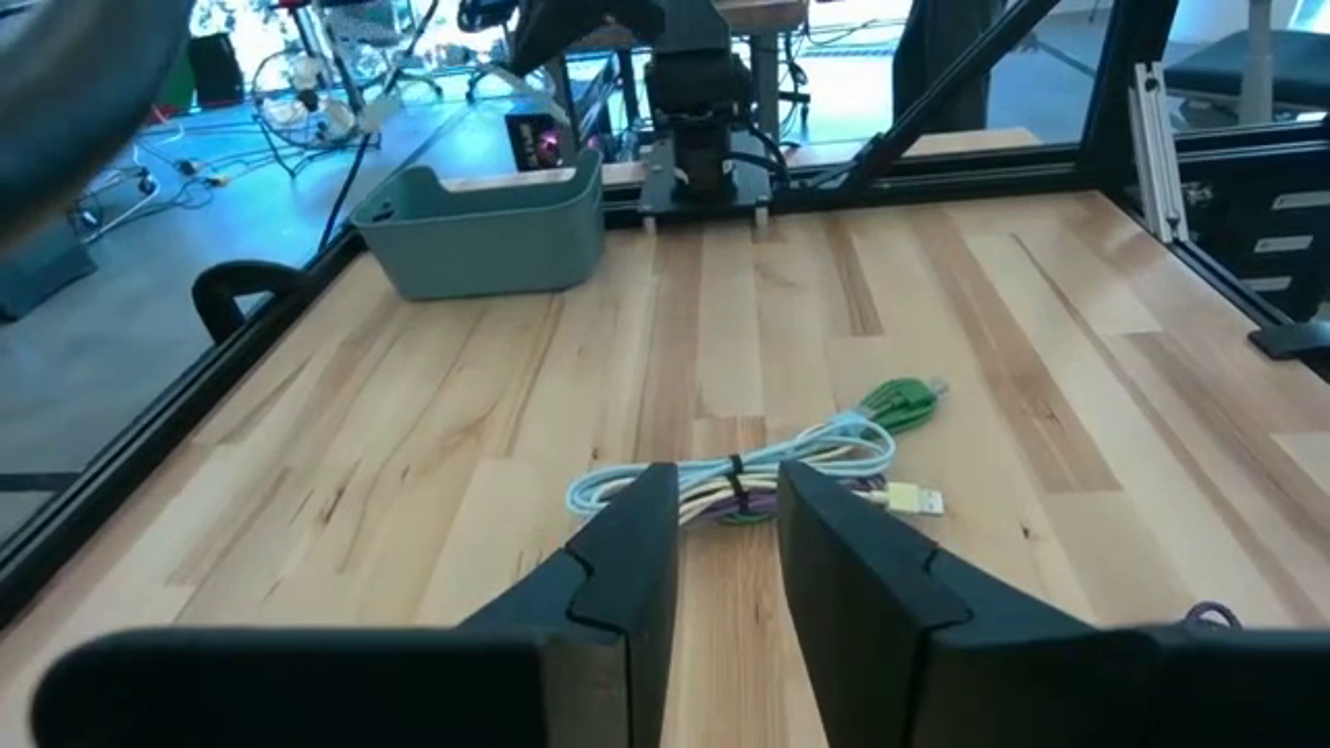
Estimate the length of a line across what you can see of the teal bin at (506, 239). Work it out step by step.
Real size ≈ 20.2 cm
Edges: (364, 240), (602, 217)
Size in pixels = √((602 − 364)² + (240 − 217)²) = 239 px
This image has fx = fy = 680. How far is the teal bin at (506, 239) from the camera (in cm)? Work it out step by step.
Depth = focal length × real size ÷ size in pixels = 680 × 20.2 ÷ 239 = 57.5 cm
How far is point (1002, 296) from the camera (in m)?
0.503
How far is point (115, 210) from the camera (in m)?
3.712
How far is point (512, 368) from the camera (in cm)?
50.3
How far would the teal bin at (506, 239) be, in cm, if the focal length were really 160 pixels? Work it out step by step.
Depth = focal length × real size ÷ size in pixels = 160 × 20.2 ÷ 239 = 13.5 cm
